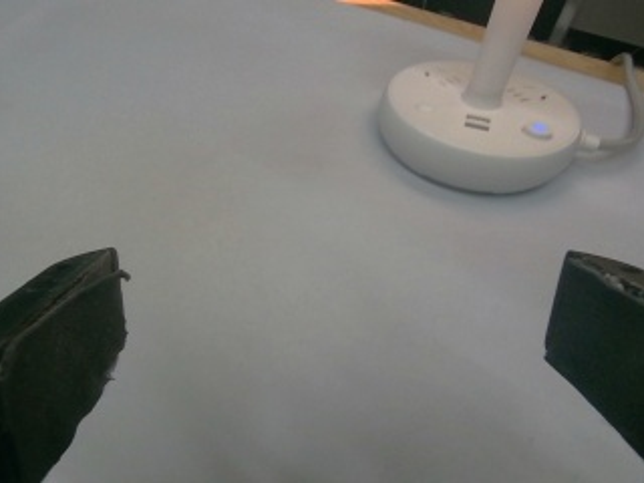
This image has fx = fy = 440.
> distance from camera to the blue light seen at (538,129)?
roughly 25.3 cm
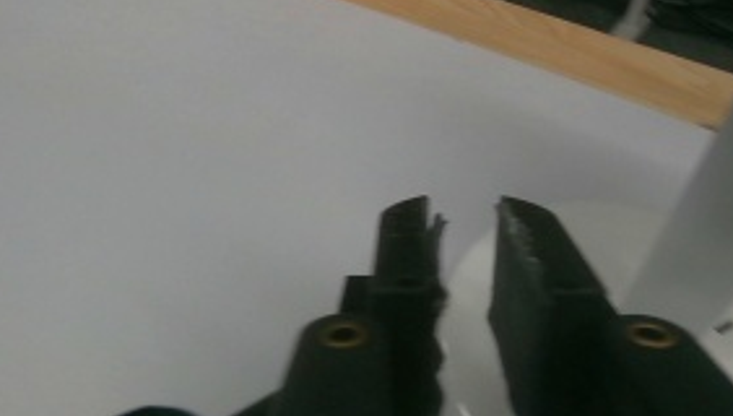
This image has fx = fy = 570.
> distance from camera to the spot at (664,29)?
roughly 144.8 cm
